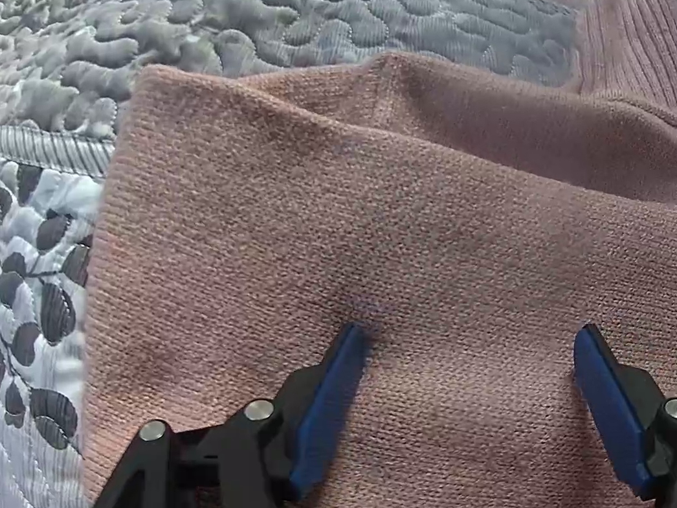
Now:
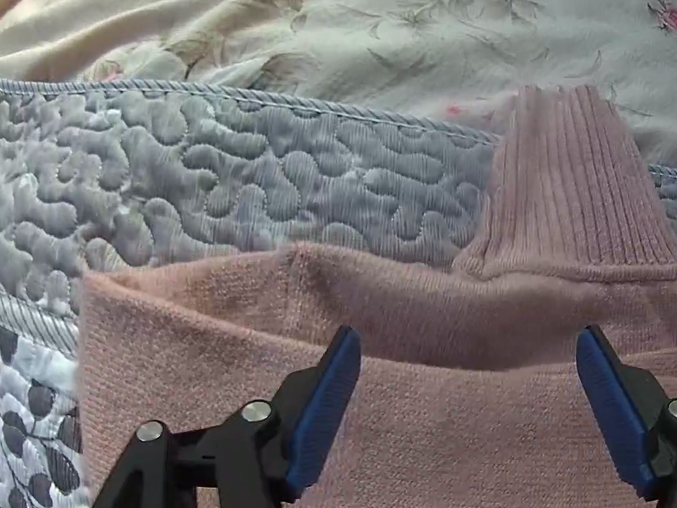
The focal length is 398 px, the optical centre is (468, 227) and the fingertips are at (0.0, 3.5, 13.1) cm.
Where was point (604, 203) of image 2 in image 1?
out of view
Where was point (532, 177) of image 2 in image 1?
[615, 41]
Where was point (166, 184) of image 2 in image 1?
[242, 18]
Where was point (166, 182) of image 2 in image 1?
[243, 16]
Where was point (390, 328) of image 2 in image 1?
[491, 136]
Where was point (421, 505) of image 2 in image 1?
[527, 344]
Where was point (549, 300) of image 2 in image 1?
[650, 134]
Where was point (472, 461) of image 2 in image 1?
[590, 290]
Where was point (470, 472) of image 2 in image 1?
[587, 306]
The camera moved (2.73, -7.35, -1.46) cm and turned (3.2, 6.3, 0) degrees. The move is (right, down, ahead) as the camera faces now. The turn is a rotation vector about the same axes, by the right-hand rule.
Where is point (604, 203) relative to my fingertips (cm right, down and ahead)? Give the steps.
In image 1: out of view, so can't triangulate
Estimated depth ≈ 24.8 cm
Right of the camera ≈ 8.9 cm
Down from the camera ≈ -1.5 cm
From the fingertips = (right, down, depth) - fingertips = (8.9, -1.5, 24.8) - (0.0, 3.5, 13.1) = (8.9, -5.0, 11.7) cm
Between the fingers? no
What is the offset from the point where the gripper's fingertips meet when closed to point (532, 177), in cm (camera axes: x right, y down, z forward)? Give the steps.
In image 1: (615, 41)
Lens distortion: too large to triangulate
Estimated depth ≈ 24.8 cm
Right of the camera = (x - centre x) * depth / focal length = (532 - 468) * 24.8 / 398 = 4.0 cm
Down from the camera = (y - centre y) * depth / focal length = (177 - 227) * 24.8 / 398 = -3.1 cm
From the fingertips = (right, down, depth) - fingertips = (4.0, -3.1, 24.8) - (0.0, 3.5, 13.1) = (4.0, -6.6, 11.7) cm
Between the fingers? no
